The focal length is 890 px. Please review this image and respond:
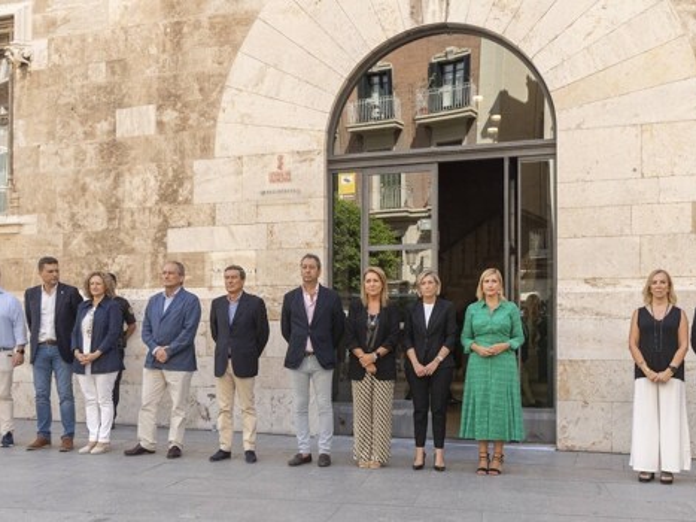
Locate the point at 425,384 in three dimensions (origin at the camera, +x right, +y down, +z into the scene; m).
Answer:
(0.70, 1.11, 8.11)

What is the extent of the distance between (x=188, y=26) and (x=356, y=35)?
213cm

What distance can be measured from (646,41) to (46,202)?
7.23m

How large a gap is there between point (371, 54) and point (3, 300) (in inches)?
189

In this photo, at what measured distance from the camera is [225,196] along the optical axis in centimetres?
1030

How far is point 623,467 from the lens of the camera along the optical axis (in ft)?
26.8

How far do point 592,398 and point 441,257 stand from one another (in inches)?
206

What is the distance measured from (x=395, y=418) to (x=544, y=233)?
2574mm

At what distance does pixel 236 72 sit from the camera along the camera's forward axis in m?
10.3

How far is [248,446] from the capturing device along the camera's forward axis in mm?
8404

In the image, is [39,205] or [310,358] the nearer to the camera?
[310,358]

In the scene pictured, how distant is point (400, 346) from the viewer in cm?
910

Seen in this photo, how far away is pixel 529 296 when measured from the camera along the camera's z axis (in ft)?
31.4

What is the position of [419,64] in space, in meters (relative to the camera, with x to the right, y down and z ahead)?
(0.79, -2.18, 9.96)

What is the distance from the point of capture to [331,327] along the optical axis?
834 cm

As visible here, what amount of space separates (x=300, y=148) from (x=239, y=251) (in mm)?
1367

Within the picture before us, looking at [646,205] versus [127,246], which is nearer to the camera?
[646,205]

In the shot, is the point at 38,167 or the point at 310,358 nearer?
the point at 310,358

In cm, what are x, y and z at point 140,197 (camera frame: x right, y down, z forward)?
(-249, -76, 1066)

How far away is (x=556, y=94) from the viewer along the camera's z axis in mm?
9188

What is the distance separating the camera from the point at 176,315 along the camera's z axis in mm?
8648
